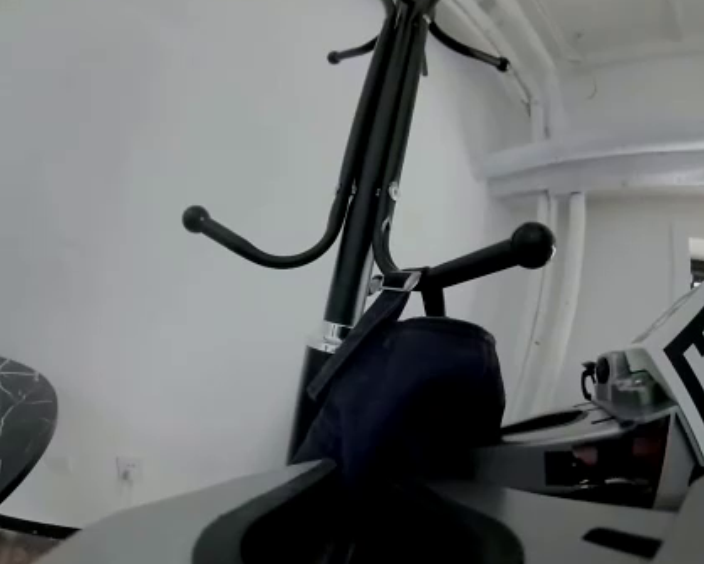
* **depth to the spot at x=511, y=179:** 1.424 m.
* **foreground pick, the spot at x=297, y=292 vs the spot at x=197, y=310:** The spot at x=197, y=310.
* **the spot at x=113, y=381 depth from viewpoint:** 0.520 m.
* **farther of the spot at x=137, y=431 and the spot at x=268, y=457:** The spot at x=268, y=457.
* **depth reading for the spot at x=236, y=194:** 0.740 m.
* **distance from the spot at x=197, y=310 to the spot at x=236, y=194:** 0.366 m.
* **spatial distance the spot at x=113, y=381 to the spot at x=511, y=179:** 2.083 m.
